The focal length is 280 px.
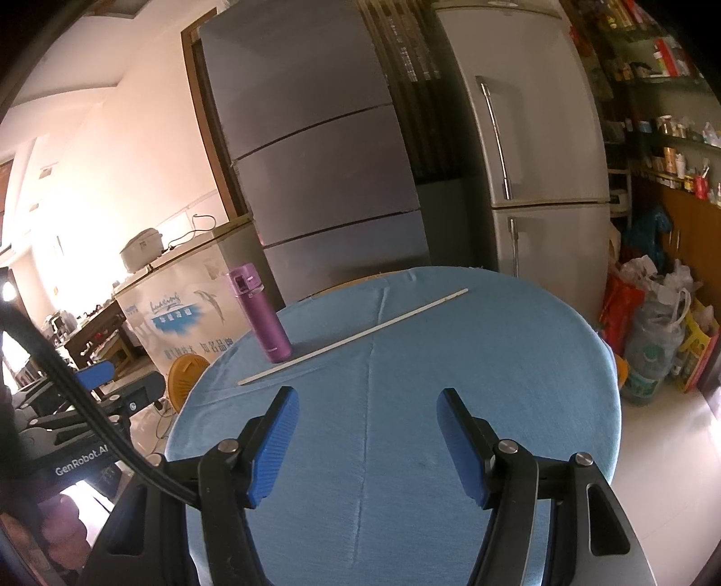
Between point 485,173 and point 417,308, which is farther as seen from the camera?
point 485,173

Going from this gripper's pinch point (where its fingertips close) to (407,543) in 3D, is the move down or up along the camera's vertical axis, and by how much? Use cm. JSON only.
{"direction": "down", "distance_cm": 20.8}

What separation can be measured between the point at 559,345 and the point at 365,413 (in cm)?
35.7

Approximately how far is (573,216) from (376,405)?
0.906 m

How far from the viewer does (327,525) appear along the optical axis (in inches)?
10.39

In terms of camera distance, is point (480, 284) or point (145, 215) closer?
point (480, 284)

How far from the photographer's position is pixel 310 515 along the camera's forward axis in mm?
279

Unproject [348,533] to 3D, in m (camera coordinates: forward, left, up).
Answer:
(0.250, 0.020, -0.249)

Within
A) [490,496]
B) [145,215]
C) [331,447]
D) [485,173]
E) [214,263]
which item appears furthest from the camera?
[145,215]

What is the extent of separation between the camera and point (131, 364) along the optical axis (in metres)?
2.358

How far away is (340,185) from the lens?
78.6 cm

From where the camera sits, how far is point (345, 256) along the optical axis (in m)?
0.917

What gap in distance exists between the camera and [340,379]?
0.493m

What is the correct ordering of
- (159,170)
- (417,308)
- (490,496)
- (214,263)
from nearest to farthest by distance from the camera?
(490,496) < (417,308) < (214,263) < (159,170)

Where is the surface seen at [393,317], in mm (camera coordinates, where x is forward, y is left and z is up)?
(627, -62, 3)

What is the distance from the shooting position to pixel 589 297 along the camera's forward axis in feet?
2.802

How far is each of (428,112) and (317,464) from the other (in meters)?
1.577

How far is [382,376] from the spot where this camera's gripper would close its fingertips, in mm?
348

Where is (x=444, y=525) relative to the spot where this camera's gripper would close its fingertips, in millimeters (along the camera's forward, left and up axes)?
(103, -86, -190)

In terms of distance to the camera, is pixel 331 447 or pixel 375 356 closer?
pixel 331 447

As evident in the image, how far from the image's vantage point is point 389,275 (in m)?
0.829

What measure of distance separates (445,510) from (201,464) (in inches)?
11.22

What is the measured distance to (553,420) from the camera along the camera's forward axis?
11.58 inches

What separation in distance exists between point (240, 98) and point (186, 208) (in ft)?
4.179

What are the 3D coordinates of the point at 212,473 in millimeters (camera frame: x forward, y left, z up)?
(66, 47, -48)

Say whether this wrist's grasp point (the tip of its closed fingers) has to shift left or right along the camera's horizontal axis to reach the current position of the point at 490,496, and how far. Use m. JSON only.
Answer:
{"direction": "right", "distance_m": 0.036}

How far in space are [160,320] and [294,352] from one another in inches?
47.86
